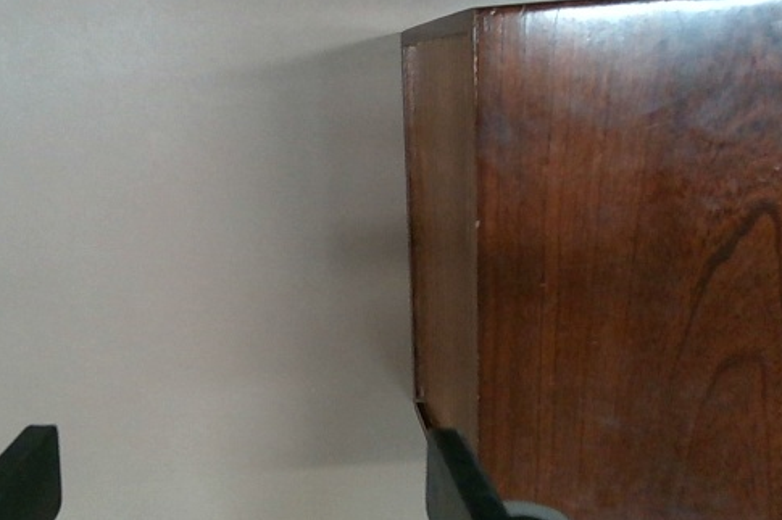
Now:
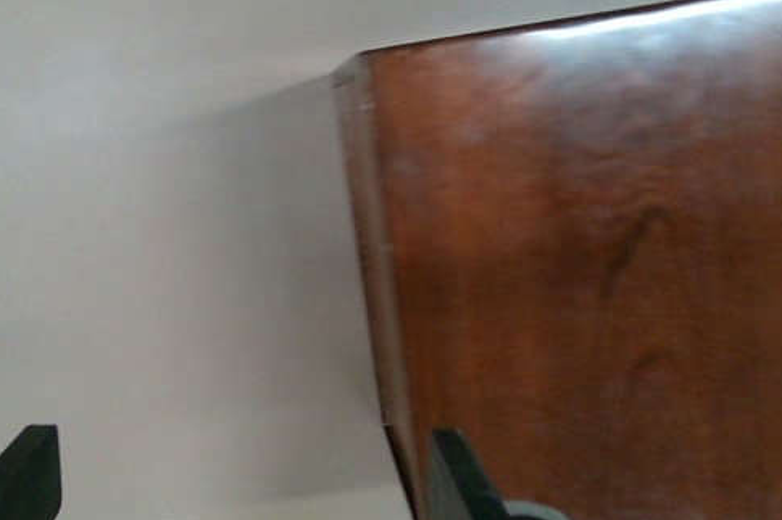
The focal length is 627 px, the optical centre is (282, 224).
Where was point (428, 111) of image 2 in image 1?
[538, 79]
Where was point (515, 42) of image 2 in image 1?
[640, 11]
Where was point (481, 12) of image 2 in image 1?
out of view
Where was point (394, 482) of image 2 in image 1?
[421, 459]
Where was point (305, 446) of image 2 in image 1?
[333, 416]
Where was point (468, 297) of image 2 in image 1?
[554, 281]
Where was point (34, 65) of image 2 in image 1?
out of view
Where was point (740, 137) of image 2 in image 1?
out of view
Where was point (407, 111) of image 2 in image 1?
[515, 78]
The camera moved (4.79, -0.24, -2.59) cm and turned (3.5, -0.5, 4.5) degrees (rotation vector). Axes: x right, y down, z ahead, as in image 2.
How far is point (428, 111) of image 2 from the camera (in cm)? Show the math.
In image 1: (538, 79)
Lens distortion: small
Without the rotation = (538, 79) rotated by (-3.5, 0.5, -4.5) degrees = (530, 99)
Disparity in x = 530 − 428 = 102 px
Pixels from centre = 530 − 282 = 248 px
Depth = (focal length × move right − pixels from centre × move ahead) ÷ disparity = (627 × 4.79 − 248 × (-2.59)) ÷ 102 = (3003.33 − (-642.32)) ÷ 102 = 3645.65 ÷ 102 = 35.7 cm
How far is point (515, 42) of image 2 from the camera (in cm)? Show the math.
In image 1: (640, 11)
Lens distortion: small
Without the rotation = (640, 11) rotated by (-3.5, 0.5, -4.5) degrees = (624, 25)
Disparity in x = 624 − 515 = 109 px
Pixels from centre = 624 − 282 = 342 px
Depth = (focal length × move right − pixels from centre × move ahead) ÷ disparity = (627 × 4.79 − 342 × (-2.59)) ÷ 109 = (3003.33 − (-885.78)) ÷ 109 = 3889.11 ÷ 109 = 35.7 cm
